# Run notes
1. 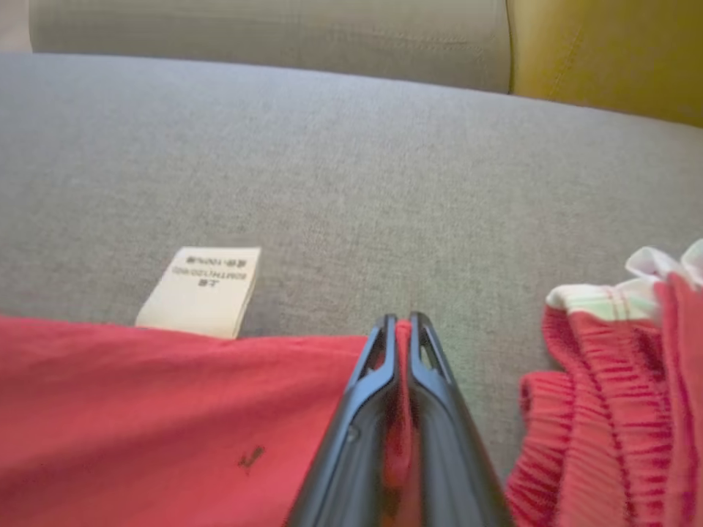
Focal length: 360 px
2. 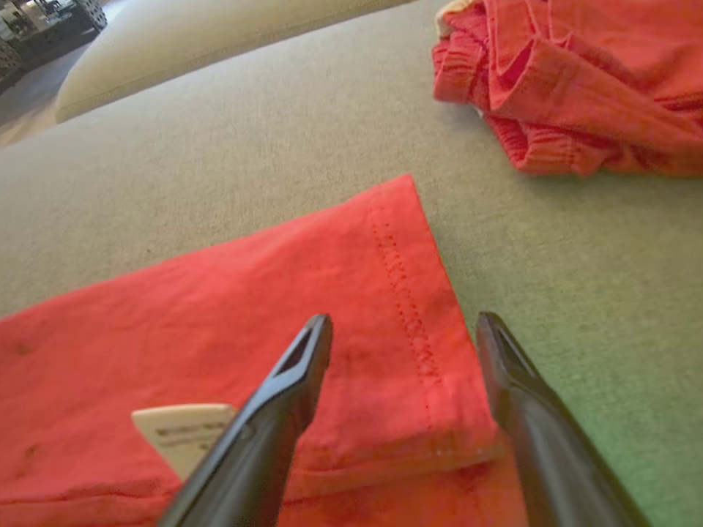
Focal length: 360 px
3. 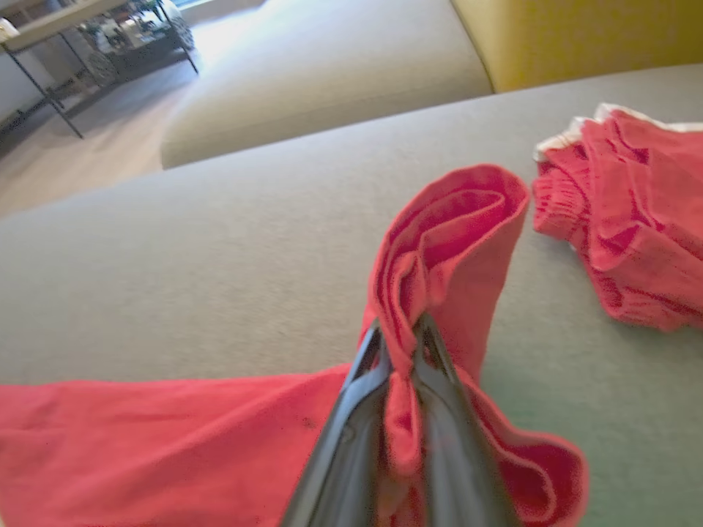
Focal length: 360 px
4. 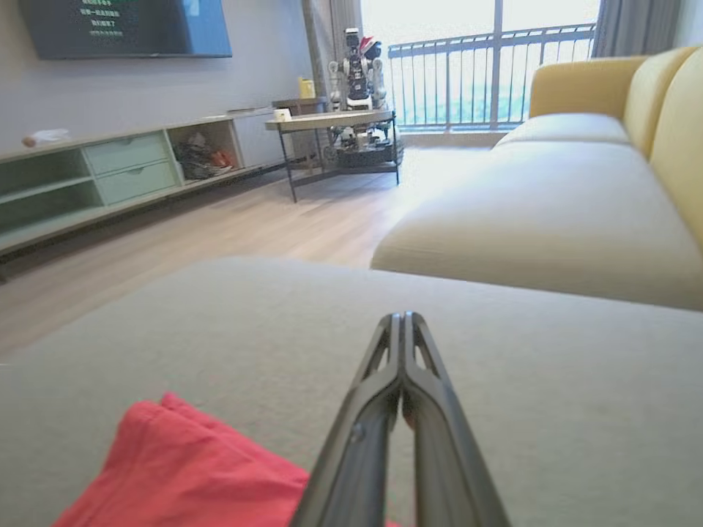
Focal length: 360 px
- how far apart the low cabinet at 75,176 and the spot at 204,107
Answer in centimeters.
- 108.6 centimetres
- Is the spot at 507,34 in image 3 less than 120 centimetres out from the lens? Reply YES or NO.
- YES
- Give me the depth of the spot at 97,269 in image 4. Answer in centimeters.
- 172.8 centimetres
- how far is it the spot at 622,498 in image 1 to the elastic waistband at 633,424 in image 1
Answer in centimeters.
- 1.8 centimetres
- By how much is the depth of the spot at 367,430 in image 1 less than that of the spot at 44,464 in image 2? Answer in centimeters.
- 5.7 centimetres
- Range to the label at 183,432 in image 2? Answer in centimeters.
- 9.0 centimetres
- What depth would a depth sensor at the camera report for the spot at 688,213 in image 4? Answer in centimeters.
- 64.2 centimetres
